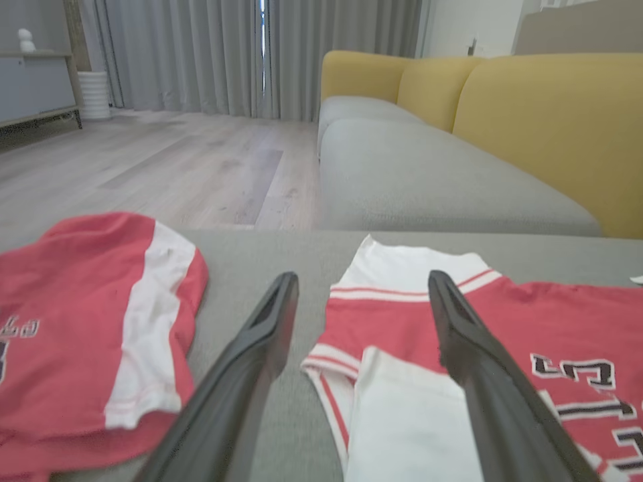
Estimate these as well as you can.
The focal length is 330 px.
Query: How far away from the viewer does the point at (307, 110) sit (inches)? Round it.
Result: Somewhere near 138 in.
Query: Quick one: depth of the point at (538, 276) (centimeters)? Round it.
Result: About 31 cm from the camera.
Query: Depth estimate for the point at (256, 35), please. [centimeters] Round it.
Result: Estimated at 321 cm.
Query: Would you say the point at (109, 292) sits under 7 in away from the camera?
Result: Nope
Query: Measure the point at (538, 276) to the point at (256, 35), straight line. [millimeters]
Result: I'd say 3601 mm.
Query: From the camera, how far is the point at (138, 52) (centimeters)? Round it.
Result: Maybe 327 cm.
